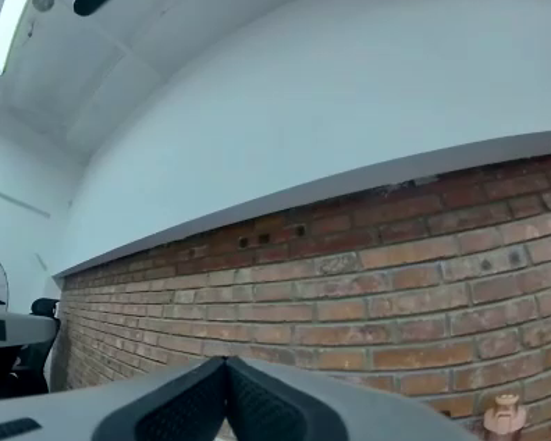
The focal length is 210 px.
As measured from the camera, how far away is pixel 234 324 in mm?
564

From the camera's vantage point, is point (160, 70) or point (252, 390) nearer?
point (252, 390)

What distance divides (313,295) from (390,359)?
23.3 centimetres

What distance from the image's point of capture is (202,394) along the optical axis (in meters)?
0.070

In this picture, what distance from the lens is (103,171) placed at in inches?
59.22

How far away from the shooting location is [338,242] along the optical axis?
559 mm

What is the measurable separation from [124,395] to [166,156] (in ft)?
3.527

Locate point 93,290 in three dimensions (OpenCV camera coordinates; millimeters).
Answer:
(-1237, 450, 1040)

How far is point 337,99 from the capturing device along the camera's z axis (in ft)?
1.953

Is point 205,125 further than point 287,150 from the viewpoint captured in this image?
Yes

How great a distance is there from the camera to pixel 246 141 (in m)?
0.685

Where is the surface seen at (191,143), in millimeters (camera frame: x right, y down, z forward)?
(-351, -346, 856)

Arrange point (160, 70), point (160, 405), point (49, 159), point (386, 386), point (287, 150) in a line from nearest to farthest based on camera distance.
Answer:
point (160, 405)
point (386, 386)
point (287, 150)
point (160, 70)
point (49, 159)

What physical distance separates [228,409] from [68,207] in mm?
3078

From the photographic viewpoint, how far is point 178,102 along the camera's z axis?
119.3 cm

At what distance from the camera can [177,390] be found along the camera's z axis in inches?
2.33

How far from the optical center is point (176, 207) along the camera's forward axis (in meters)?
0.708

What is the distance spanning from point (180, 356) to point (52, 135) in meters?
3.320

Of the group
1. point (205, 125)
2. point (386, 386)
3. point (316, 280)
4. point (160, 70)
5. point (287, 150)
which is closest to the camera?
point (386, 386)

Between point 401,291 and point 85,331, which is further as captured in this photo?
point 85,331

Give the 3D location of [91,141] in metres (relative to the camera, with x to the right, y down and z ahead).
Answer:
(-2.251, -1.138, 1.999)

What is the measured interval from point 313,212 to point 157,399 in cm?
60.5

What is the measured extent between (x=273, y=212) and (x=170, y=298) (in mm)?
522
